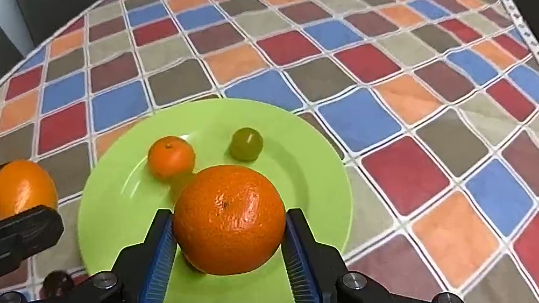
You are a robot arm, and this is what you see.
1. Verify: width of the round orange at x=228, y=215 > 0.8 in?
yes
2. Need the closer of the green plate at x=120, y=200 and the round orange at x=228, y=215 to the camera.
the round orange
